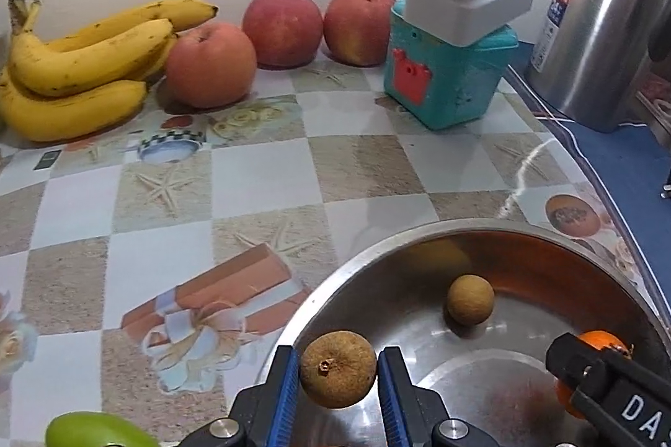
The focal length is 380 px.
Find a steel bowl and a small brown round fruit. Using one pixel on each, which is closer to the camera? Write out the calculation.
Steel bowl: at (490, 375), depth ≈ 17.3 cm
Small brown round fruit: at (338, 361), depth ≈ 11.0 cm
Compare the depths: 11.0 < 17.3
Closer to the camera: small brown round fruit
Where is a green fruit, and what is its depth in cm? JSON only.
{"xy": [73, 436], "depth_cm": 11.4}
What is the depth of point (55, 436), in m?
0.113
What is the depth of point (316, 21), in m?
0.284
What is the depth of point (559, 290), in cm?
18.6
